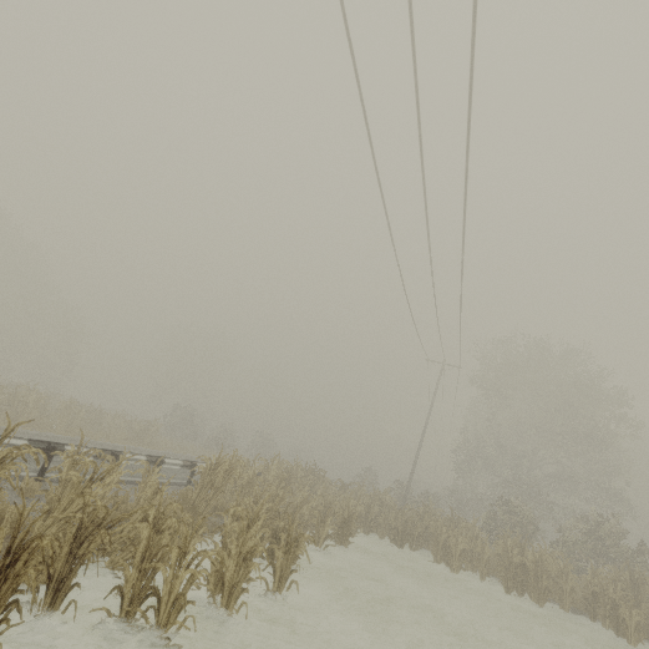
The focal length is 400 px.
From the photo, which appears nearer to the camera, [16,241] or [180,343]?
[16,241]

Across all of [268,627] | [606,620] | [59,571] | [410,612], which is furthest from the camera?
[606,620]

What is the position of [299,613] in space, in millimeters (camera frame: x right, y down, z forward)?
(-526, 6066, 8679)

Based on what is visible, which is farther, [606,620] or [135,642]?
[606,620]

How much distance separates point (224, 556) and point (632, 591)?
1499 centimetres

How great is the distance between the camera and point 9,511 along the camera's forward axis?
6.19 m

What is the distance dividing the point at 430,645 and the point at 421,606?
304 centimetres

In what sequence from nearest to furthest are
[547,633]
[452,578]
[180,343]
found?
[547,633] → [452,578] → [180,343]

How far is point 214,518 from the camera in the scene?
1151cm

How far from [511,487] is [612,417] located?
356 inches

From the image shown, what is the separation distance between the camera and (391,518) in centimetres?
1781

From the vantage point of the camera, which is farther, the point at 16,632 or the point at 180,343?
the point at 180,343

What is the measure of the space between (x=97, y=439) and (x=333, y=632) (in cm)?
1824

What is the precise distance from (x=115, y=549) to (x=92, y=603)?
0.76 metres

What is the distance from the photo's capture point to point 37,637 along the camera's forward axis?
485 cm

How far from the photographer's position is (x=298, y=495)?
53.8 feet

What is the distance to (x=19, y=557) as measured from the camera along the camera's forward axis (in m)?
3.92

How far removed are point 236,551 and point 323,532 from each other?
642 centimetres

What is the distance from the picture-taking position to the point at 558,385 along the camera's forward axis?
32.1 metres

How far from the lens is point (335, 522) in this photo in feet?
46.1
